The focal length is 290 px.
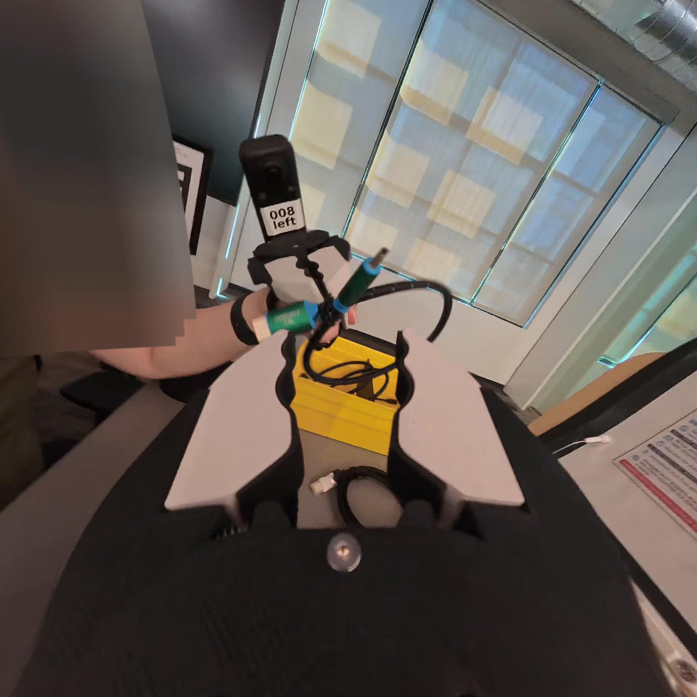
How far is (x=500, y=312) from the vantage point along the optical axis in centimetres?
323.9

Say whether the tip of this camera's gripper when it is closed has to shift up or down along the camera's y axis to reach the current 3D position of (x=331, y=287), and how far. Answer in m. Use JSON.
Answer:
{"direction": "up", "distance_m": 0.035}

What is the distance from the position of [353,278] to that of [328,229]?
2864 mm

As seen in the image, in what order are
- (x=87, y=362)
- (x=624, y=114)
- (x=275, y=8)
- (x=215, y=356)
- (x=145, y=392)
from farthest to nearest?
(x=624, y=114), (x=87, y=362), (x=275, y=8), (x=145, y=392), (x=215, y=356)

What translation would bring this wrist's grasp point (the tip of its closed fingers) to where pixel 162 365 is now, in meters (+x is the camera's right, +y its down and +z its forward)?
(-0.262, 0.031, 0.269)

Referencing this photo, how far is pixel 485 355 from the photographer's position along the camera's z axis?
3.376 meters

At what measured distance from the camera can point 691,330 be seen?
342.9cm

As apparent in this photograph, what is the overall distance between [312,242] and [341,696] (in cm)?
27.5

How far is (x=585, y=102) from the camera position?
2477 millimetres

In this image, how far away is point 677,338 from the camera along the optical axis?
3463mm

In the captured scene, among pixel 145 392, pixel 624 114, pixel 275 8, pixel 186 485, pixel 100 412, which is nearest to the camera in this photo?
pixel 186 485

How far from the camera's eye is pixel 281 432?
0.078 metres

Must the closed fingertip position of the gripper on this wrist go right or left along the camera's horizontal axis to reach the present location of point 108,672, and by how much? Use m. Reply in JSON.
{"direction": "left", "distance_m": 0.030}

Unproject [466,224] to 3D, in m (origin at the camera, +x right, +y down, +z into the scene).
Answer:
(1.148, -1.208, 2.840)

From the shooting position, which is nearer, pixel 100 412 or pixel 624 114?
pixel 100 412

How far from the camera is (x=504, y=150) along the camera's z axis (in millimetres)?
2596

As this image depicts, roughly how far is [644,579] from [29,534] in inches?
21.61

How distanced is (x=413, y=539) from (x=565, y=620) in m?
0.023

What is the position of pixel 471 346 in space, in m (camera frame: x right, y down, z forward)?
(1.392, -0.019, 3.321)

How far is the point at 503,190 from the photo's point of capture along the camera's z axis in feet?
8.960

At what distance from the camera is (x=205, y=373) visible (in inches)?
19.04

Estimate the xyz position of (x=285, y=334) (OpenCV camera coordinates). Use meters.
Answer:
(-0.026, -0.006, 0.121)

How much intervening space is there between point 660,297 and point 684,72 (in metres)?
2.225

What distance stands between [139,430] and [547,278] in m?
3.723

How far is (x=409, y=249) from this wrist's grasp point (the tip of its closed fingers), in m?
2.987

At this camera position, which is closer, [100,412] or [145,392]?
[145,392]

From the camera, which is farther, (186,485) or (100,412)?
(100,412)
